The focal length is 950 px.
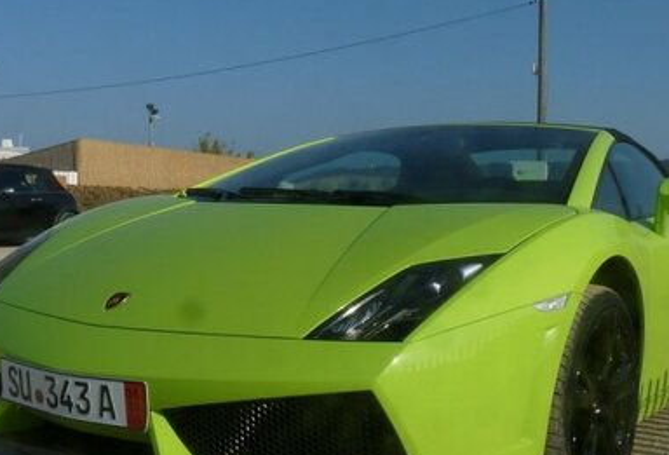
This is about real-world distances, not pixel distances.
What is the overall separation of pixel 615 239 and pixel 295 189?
3.81 ft

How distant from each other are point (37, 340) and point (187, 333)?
44 centimetres

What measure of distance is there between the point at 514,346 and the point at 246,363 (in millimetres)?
663

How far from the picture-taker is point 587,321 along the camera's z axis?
261cm

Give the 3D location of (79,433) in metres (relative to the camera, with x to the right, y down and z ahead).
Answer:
(-0.66, 0.53, 2.52)

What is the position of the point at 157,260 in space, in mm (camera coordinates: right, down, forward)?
(-507, 95, 2784)

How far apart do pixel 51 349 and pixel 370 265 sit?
84 cm

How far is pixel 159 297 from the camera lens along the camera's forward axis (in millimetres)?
2563

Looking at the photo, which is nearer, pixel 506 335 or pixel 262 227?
pixel 506 335

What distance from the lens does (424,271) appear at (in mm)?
2427

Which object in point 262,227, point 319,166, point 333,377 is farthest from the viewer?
point 319,166

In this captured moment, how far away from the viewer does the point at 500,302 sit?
237 centimetres

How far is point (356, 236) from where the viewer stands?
2.70 m

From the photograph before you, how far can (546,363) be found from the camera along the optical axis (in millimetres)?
2448

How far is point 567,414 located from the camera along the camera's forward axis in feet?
8.30

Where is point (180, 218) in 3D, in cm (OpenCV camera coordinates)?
(-50, -3, 317)

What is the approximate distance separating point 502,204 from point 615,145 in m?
0.92

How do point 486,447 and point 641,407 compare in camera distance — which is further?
point 641,407

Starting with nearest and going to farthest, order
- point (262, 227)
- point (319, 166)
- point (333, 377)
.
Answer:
point (333, 377)
point (262, 227)
point (319, 166)

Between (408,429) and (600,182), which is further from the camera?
(600,182)

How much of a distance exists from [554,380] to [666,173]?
78.7 inches

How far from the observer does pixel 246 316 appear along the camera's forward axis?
240cm

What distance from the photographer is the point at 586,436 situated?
2.71 meters
